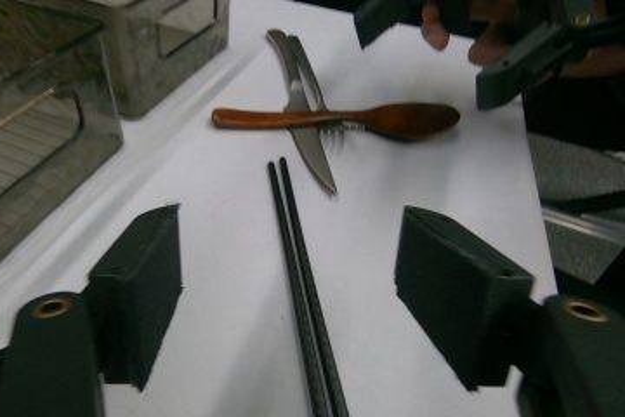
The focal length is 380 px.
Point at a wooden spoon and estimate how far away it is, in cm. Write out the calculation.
Location: (408, 122)
Opposite edges: (214, 122), (455, 122)
Span in the image = 455 - 214 = 241 px
Actual span ~ 17.6 cm
Distance from the camera = focal length * actual span / span in the image = 380 * 17.6 / 241 = 27.8 cm
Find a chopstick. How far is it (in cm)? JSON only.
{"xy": [322, 372], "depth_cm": 15.8}
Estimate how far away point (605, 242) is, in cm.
110.2
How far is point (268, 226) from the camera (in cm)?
21.2
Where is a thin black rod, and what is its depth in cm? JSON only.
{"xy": [339, 402], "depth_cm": 15.0}
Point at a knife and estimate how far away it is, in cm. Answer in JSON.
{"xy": [306, 138], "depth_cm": 26.5}
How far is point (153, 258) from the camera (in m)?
0.081
